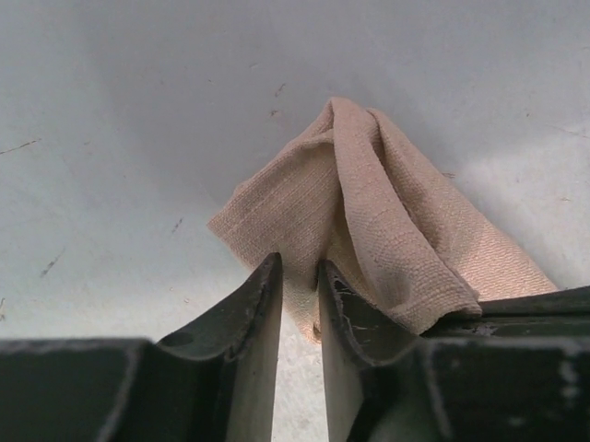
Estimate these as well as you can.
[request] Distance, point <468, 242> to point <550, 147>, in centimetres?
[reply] 6.3
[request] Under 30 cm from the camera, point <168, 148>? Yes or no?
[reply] Yes.
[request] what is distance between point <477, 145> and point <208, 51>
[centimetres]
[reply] 11.4
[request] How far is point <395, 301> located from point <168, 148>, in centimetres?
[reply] 11.0
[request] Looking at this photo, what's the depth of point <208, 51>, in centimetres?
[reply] 15.4
